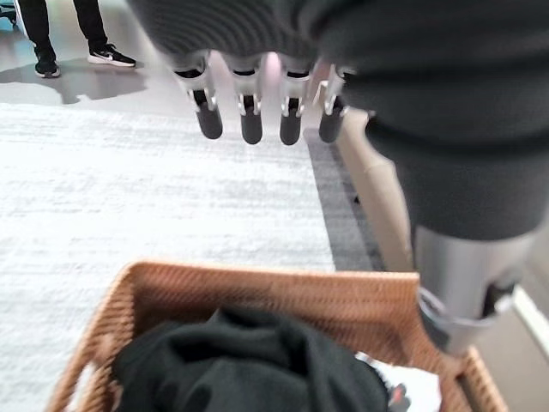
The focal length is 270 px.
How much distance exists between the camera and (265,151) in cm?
132.6

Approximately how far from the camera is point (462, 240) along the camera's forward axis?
75mm

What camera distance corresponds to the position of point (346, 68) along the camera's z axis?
0.213 ft

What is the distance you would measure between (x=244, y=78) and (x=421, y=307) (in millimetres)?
134

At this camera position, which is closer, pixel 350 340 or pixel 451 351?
pixel 451 351

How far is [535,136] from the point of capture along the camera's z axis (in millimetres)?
52

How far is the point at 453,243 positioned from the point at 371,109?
45 millimetres

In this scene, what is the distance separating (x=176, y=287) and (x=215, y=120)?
25.7cm

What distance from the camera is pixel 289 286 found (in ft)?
1.152

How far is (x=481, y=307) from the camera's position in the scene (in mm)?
94

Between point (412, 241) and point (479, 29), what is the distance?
0.067 m

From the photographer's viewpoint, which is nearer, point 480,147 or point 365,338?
point 480,147

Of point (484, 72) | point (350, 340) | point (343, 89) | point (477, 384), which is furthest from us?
point (350, 340)

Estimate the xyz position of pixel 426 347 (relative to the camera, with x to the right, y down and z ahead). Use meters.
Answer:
(0.189, 0.162, 0.349)

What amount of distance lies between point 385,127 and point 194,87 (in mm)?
103

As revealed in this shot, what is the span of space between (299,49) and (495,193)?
6.5 centimetres

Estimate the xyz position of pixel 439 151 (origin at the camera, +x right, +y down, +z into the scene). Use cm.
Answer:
(3.6, -1.6, 6.1)

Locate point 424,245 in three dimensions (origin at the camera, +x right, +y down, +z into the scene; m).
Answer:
(0.047, 0.008, 0.088)

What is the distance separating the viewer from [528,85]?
0.047m

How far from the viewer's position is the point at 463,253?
7.9 centimetres

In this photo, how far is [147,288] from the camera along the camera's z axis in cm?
34.7

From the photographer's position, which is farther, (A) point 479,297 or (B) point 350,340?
(B) point 350,340

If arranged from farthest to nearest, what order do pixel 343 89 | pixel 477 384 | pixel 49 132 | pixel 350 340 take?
1. pixel 49 132
2. pixel 350 340
3. pixel 477 384
4. pixel 343 89
